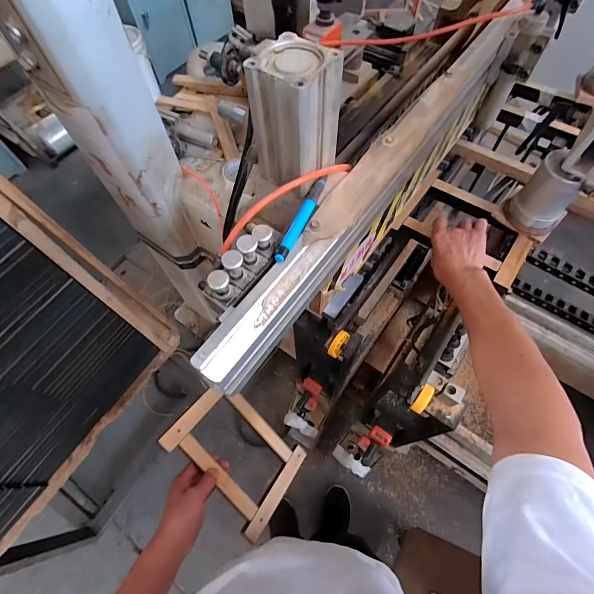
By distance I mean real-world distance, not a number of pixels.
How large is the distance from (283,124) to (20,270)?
1.381 ft

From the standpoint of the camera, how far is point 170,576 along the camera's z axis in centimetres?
45.4

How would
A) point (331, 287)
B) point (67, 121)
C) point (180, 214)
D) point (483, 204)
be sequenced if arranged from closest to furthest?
point (331, 287), point (483, 204), point (67, 121), point (180, 214)

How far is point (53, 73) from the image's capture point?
626 millimetres

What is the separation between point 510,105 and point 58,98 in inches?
46.87

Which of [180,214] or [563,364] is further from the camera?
[563,364]

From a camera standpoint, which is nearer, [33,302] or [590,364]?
[33,302]

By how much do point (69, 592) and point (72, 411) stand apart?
112.8 centimetres

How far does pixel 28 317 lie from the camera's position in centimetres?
51.9

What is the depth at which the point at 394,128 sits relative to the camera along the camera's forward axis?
0.428 metres

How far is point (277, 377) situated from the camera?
1574 mm

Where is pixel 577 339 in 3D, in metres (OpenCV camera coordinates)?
(1.073, 0.163, 1.300)

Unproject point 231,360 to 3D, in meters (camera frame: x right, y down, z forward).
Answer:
(-0.059, 0.057, 0.305)

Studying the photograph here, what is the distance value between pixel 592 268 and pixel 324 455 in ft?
5.475

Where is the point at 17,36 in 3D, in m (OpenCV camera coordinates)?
(-0.472, -0.440, 0.573)

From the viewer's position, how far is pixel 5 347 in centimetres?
51.2

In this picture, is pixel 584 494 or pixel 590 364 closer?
pixel 584 494

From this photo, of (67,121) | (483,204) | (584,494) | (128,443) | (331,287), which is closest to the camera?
(584,494)

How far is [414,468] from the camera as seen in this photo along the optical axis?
1415 millimetres

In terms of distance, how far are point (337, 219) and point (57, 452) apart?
2.725 feet

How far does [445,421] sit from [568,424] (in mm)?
292

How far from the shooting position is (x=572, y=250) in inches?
71.20

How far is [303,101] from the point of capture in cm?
28.2
